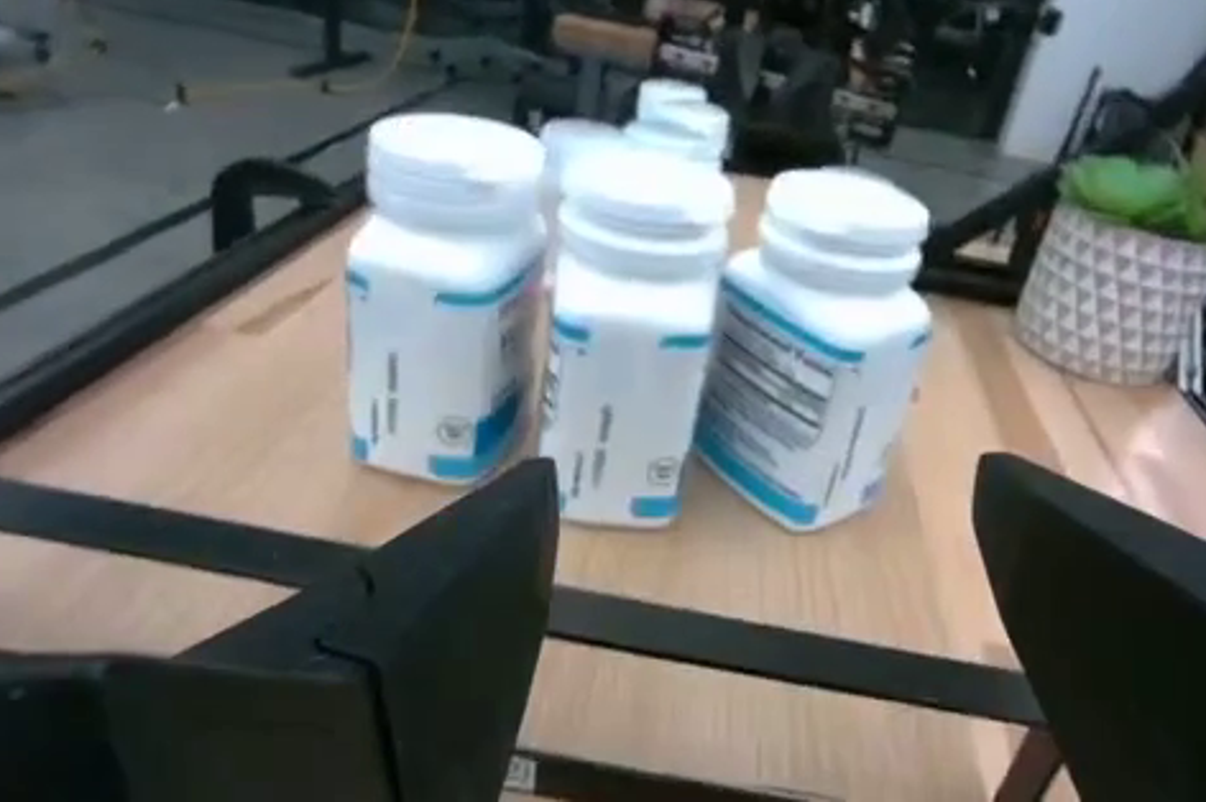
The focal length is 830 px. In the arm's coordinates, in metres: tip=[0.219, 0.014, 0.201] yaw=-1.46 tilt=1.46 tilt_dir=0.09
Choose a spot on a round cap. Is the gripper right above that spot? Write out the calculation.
Round cap: at (839, 205)
Spot straight below the gripper: below the image
Gap right in the image ~ 0.022 m
Gap up in the image ~ 0.102 m
Image right, in the arm's axes = (cos(yaw), sin(yaw)) = (cos(-1.46), sin(-1.46)) = (0.111, -0.994)
Image up, in the arm's axes = (-sin(yaw), cos(yaw)) = (0.994, 0.111)
Move = gap right * image right + gap up * image up = 0.022 * (0.111, -0.994) + 0.102 * (0.994, 0.111) = (0.104, -0.011) m
Target = tip + move = (0.219, 0.014) + (0.104, -0.011) = (0.323, 0.003) m
Length of the move = sqrt(0.104**2 + (-0.011)**2) = 0.105 m
Lined up (within 0.02 m)? 0.105 >= 0.02, so no
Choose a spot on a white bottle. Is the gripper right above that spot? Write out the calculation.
White bottle: at (826, 320)
Spot straight below the gripper: below the image
Gap right in the image ~ 0.023 m
Gap up in the image ~ 0.085 m
Image right, in the arm's axes = (cos(yaw), sin(yaw)) = (cos(-1.46), sin(-1.46)) = (0.111, -0.994)
Image up, in the arm's axes = (-sin(yaw), cos(yaw)) = (0.994, 0.111)
Move = gap right * image right + gap up * image up = 0.023 * (0.111, -0.994) + 0.085 * (0.994, 0.111) = (0.087, -0.013) m
Target = tip + move = (0.219, 0.014) + (0.087, -0.013) = (0.306, 0.001) m
Length of the move = sqrt(0.087**2 + (-0.013)**2) = 0.088 m
Lined up (within 0.02 m)? 0.088 >= 0.02, so no
